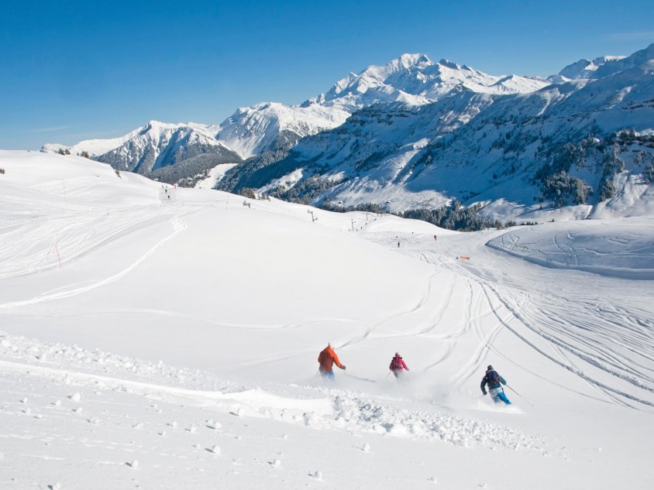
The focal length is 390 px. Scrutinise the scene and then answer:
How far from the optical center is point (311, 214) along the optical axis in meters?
76.9

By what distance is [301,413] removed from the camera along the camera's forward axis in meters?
8.41

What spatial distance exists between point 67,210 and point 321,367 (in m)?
36.5

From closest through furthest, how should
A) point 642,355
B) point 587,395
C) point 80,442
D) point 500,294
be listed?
point 80,442 → point 587,395 → point 642,355 → point 500,294

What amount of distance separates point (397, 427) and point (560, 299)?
2657cm

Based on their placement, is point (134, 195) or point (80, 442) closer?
point (80, 442)

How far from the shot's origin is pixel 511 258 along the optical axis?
46.3 meters

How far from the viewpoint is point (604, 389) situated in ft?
51.4

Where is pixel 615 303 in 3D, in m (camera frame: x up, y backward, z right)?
(-3.85, -26.20, 19.15)

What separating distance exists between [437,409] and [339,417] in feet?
13.2

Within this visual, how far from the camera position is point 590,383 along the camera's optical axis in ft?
53.1

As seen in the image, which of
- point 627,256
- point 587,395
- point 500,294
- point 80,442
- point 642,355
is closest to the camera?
point 80,442

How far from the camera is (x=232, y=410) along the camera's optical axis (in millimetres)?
7713

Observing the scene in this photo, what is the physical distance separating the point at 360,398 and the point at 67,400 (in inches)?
279

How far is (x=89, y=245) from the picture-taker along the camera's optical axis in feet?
81.2

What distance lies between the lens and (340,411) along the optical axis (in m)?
9.35

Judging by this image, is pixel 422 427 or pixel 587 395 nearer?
pixel 422 427

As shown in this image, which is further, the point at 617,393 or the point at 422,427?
the point at 617,393

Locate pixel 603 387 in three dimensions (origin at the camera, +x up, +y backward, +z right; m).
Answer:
(-5.73, -15.86, 11.10)

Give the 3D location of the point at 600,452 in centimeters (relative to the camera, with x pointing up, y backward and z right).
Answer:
(-494, -939, 651)

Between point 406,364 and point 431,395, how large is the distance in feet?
6.75

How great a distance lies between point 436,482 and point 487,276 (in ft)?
116

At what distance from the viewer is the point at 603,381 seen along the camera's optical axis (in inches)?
646
